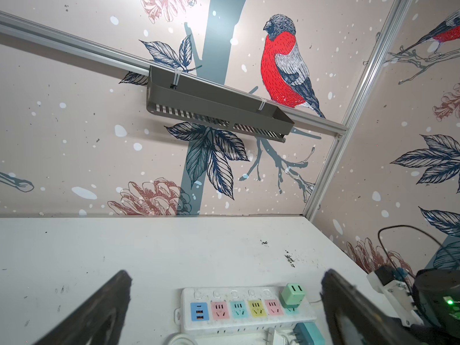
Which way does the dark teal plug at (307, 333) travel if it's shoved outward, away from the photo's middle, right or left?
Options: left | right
right
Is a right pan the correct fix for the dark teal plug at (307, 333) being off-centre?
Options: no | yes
yes
